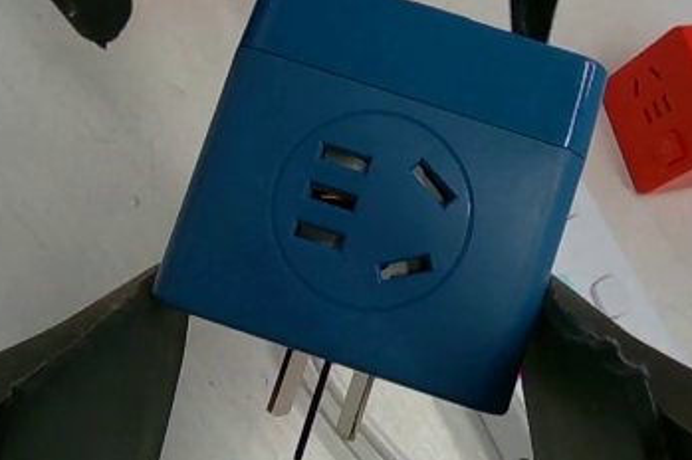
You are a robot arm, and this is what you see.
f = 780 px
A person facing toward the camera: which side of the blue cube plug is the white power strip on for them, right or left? Left
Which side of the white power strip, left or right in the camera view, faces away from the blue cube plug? Right
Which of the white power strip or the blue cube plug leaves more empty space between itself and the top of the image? The white power strip
